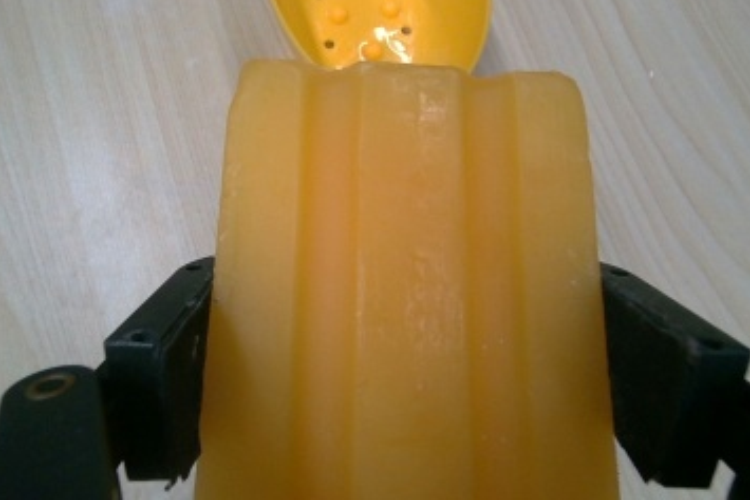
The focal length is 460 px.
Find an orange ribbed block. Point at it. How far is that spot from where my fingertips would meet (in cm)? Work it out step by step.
Where the fingertips would meet: at (388, 273), depth ≈ 11.2 cm
Orange ribbed block: at (402, 290), depth ≈ 7.7 cm
Forward = object depth - fingertip depth = 7.7 - 11.2 = -3.5 cm
Right of the fingertips ≈ 0.0 cm
Down from the fingertips ≈ 0.1 cm
Straight-line distance = sqrt(forward^2 + right^2 + down^2) = sqrt((-3.5)^2 + 0.0^2 + 0.1^2) = 3.5 cm
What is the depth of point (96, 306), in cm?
17.7
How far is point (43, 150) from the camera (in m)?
0.190
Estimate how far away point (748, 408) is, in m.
0.062
